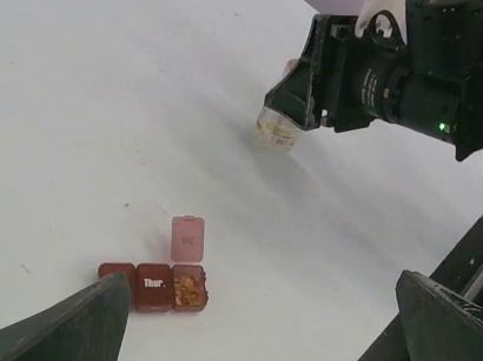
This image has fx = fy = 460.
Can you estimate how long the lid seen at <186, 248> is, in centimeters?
Approximately 3.8 centimeters.
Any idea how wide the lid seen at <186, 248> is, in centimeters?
It's about 2.6 centimeters across.
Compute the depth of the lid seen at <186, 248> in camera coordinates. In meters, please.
Close to 0.393 meters.
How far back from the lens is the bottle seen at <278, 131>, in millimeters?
Roughly 494 millimeters from the viewpoint.
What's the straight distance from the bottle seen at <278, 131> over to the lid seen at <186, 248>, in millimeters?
I'd say 176 millimeters.
